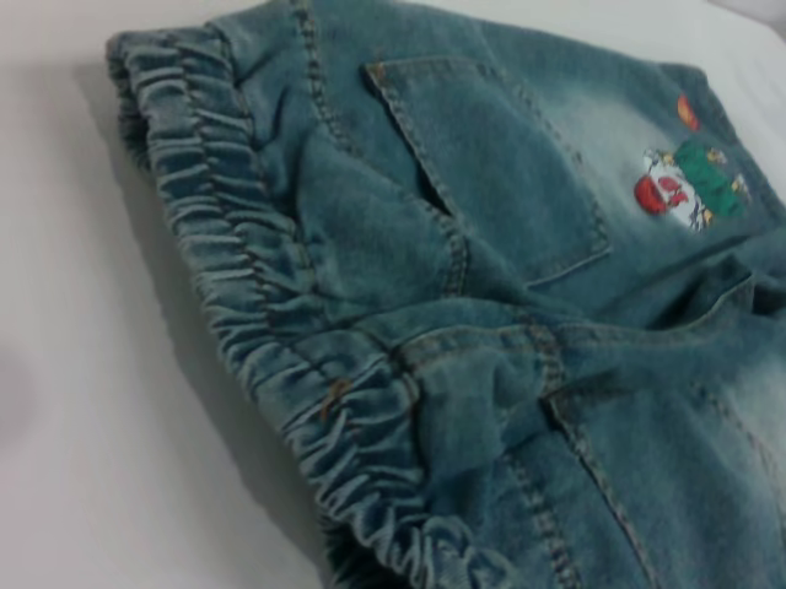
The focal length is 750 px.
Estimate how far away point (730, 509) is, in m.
0.363
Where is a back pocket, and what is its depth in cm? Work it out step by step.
Position in the image: (500, 166)
Edge pixels: (441, 58), (564, 273)
Apparent size = sqrt((564 - 441)**2 + (273 - 58)**2) = 248 px
Physical size ~ 12.0 cm
Depth = focal length * physical size / apparent size = 750 * 12.0 / 248 = 36.3 cm
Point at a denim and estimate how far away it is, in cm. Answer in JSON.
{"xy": [482, 248], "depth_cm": 31.1}
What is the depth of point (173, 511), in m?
0.219
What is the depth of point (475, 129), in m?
0.359
